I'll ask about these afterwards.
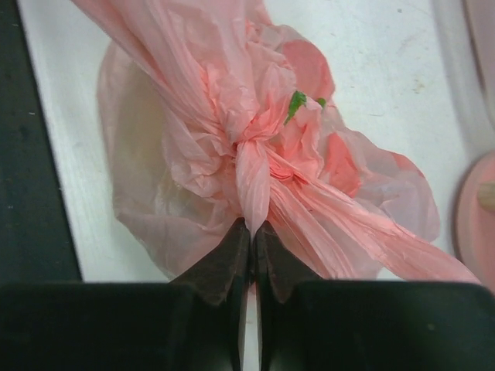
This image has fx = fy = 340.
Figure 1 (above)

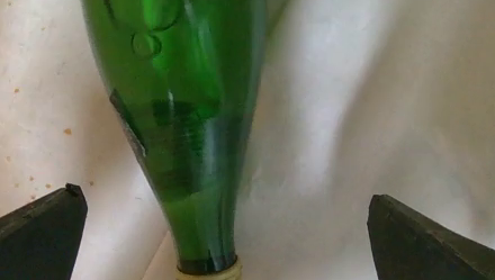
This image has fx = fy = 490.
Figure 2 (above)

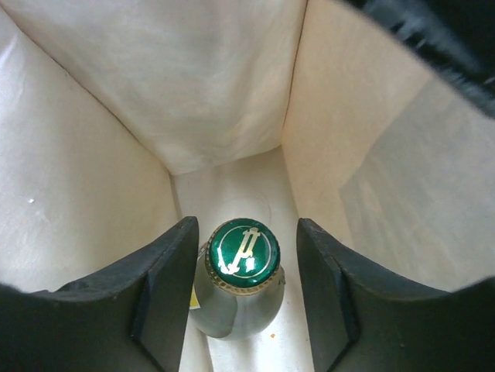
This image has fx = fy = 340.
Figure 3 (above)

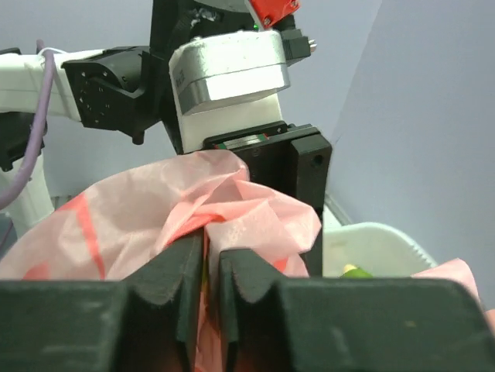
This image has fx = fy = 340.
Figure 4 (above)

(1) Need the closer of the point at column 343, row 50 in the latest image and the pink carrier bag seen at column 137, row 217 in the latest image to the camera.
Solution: The closer one is the pink carrier bag seen at column 137, row 217 in the latest image.
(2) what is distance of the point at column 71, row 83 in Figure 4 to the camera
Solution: Roughly 27.6 cm from the viewpoint.
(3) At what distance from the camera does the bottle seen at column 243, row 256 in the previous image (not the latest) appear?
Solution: It's about 11.5 cm away.
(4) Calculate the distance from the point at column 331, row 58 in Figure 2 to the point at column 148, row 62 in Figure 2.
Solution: Around 8.4 cm, point to point.
